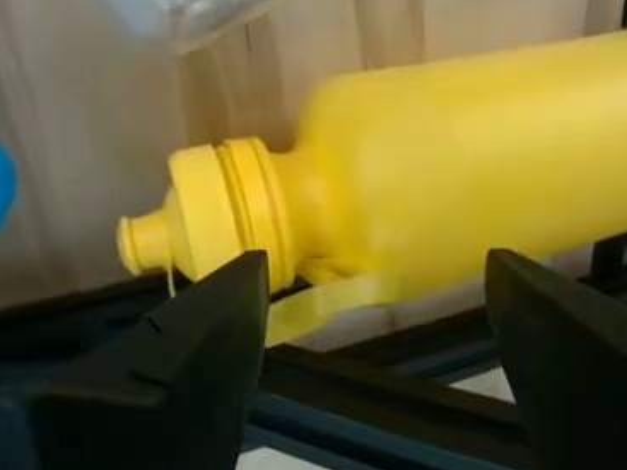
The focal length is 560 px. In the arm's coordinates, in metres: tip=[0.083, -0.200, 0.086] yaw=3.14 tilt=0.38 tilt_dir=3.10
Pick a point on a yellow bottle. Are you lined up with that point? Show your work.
Yellow bottle: at (533, 149)
Where the gripper would land: (297, 178)
Error right in the image ≈ 0.066 m
Error up in the image ≈ 0.005 m
Image right, in the arm's axes = (cos(yaw), sin(yaw)) = (cos(3.14), sin(3.14)) = (-1.000, 0.002)
Image up, in the arm's axes = (-sin(yaw), cos(yaw)) = (-0.002, -1.000)
Move = error right × image right + error up × image up = 0.066 × (-1.000, 0.002) + 0.005 × (-0.002, -1.000) = (-0.066, -0.005) m
New position = tip + move = (0.083, -0.200) + (-0.066, -0.005) = (0.017, -0.205) m
Distance to move = √((-0.066)² + (-0.005)²) = 0.066 m
Lined up (within 0.02 m)? 0.066 ≥ 0.02, so no
